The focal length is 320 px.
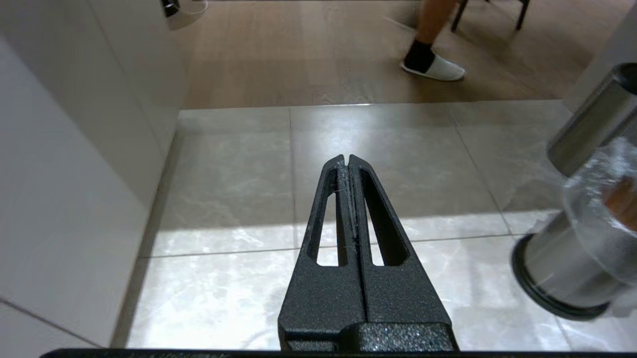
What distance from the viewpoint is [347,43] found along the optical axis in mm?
1644

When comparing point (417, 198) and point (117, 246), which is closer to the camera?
point (117, 246)

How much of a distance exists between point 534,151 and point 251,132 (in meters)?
1.011

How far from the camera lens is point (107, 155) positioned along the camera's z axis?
630 millimetres

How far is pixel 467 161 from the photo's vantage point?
1111mm

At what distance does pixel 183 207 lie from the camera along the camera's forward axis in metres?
0.944

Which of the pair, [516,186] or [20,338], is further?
[516,186]

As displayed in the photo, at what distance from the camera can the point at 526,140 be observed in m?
1.190

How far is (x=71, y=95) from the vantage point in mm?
535

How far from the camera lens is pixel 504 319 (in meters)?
0.767

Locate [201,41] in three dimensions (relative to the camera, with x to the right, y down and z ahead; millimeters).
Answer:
(-585, -711, 1628)

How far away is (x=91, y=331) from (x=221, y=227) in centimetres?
38.6

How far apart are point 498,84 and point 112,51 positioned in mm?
1450

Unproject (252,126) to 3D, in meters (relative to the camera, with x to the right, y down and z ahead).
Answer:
(-0.241, -0.206, 1.186)

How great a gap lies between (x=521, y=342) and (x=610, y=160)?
0.439 metres

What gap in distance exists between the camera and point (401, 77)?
4.763 feet

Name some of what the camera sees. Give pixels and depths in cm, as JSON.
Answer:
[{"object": "trash bin", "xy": [573, 263], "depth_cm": 69.8}]

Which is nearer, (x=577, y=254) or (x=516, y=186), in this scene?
(x=577, y=254)
